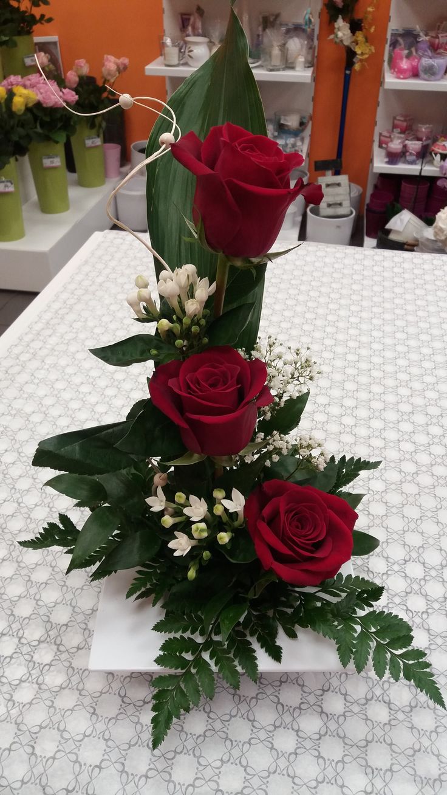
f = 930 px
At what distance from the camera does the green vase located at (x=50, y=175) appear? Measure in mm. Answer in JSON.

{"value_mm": 2751}

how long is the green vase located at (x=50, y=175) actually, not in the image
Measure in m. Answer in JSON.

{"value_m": 0.212}

